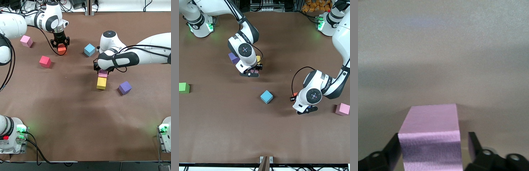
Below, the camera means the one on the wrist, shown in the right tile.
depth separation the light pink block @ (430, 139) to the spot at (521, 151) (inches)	3.3
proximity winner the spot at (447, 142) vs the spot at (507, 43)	spot at (447, 142)
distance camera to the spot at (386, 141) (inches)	7.7
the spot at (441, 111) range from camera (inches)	6.2
